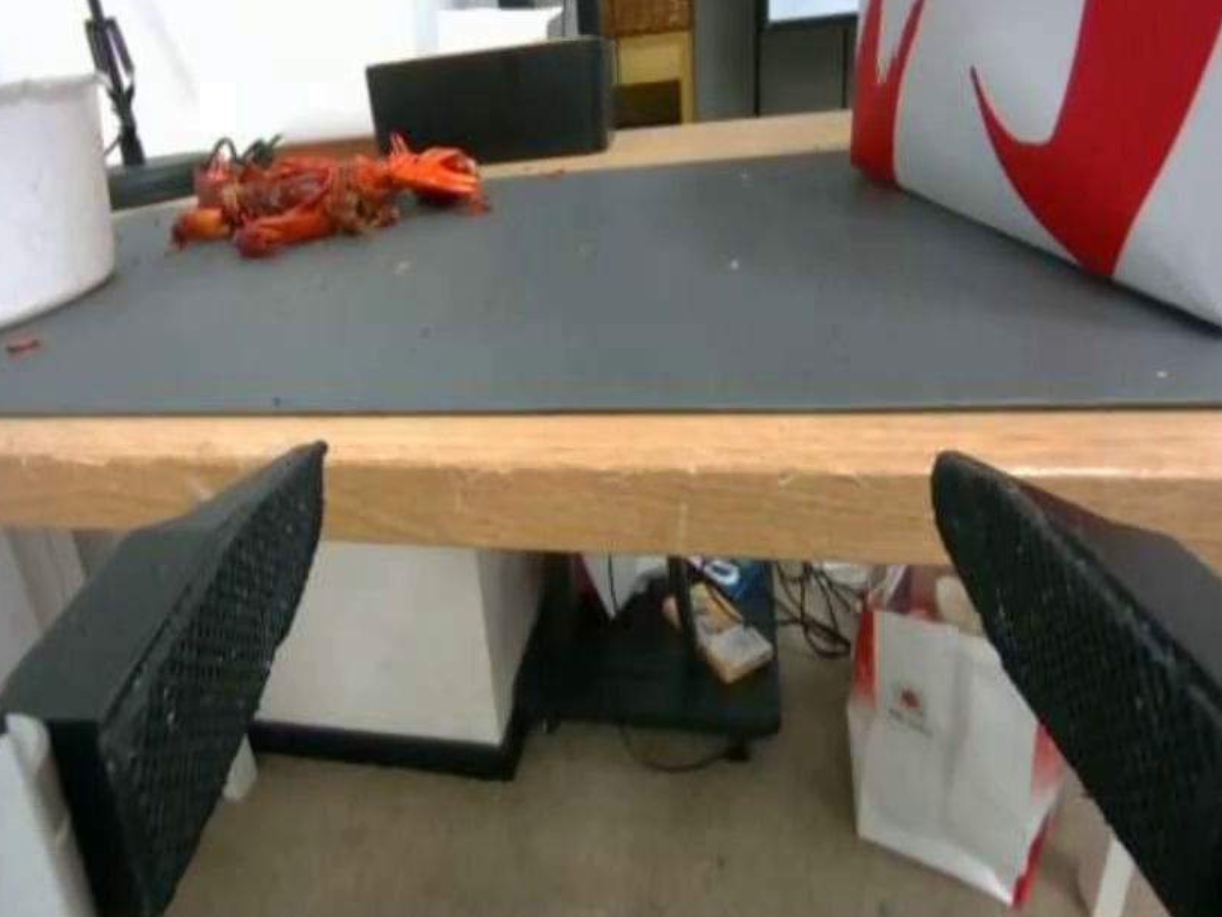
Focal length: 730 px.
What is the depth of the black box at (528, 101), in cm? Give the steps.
Physical span ≈ 23.9 cm
Edge pixels: (372, 119), (613, 92)
Apparent span = √((613 - 372)² + (119 - 92)²) = 243 px
Distance = focal length · physical span / apparent span = 730 · 23.9 / 243 = 71.8 cm
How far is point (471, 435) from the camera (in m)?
0.228
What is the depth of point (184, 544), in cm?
8.9
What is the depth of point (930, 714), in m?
0.923
